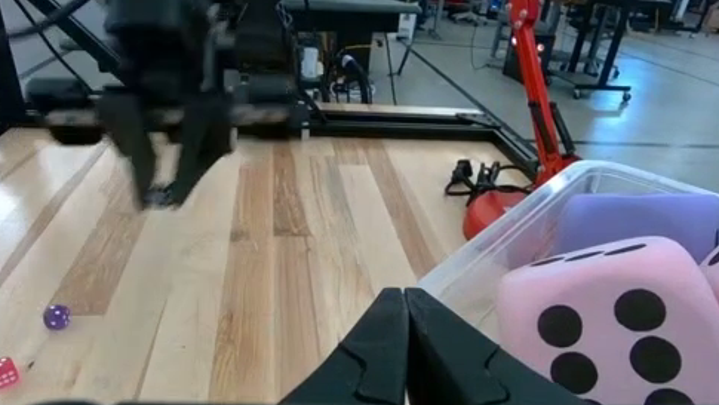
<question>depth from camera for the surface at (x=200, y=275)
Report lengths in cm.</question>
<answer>42.8</answer>
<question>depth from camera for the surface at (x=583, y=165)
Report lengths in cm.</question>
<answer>33.1</answer>
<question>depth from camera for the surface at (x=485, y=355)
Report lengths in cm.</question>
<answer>7.1</answer>
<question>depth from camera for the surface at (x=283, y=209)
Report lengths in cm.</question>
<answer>54.4</answer>
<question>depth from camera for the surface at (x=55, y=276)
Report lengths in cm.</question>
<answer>40.7</answer>
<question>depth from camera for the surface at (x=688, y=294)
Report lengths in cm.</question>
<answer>17.5</answer>
